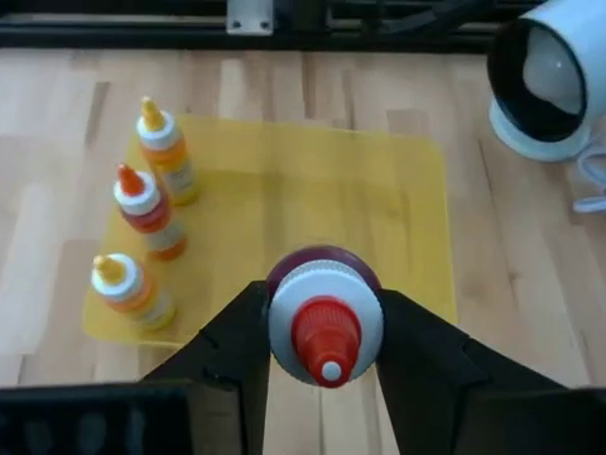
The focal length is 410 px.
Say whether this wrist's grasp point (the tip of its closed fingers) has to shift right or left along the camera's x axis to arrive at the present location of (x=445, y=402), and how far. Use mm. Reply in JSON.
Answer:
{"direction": "right", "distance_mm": 17}

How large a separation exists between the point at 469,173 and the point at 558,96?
0.098 m

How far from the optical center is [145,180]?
26.9 centimetres

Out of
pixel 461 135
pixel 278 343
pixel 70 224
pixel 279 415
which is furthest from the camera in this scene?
pixel 461 135

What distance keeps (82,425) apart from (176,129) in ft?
0.937

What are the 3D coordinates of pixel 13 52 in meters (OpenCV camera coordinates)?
(-0.314, -0.189, 0.429)

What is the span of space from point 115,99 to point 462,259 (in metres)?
0.377

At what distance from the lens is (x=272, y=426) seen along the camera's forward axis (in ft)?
0.996

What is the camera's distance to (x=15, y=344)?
31.1 cm

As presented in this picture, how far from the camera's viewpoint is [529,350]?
13.56 inches

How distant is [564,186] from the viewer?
0.415 metres

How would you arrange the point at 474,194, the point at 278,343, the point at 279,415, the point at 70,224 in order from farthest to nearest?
1. the point at 474,194
2. the point at 70,224
3. the point at 279,415
4. the point at 278,343

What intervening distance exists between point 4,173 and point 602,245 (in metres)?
0.566

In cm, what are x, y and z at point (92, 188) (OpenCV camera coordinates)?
(-19.5, -3.6, 37.1)

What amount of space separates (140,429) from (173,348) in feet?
1.012

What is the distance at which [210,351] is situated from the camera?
0.219 feet

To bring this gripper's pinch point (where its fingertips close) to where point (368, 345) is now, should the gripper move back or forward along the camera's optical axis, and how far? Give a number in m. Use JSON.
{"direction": "back", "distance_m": 0.018}

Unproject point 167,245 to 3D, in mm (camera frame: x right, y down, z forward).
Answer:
(-108, 15, 323)

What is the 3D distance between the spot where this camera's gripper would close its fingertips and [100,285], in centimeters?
18.3

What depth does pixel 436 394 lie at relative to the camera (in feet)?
0.235

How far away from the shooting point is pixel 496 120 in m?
0.432

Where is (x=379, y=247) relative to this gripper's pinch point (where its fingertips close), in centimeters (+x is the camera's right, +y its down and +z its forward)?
(6.2, -0.2, 26.2)

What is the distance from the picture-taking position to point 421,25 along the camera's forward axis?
17.87 inches

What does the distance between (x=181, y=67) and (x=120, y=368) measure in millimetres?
310

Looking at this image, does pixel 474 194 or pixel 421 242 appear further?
pixel 474 194

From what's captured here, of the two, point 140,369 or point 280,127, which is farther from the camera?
point 280,127

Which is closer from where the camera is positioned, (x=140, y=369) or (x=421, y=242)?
(x=140, y=369)
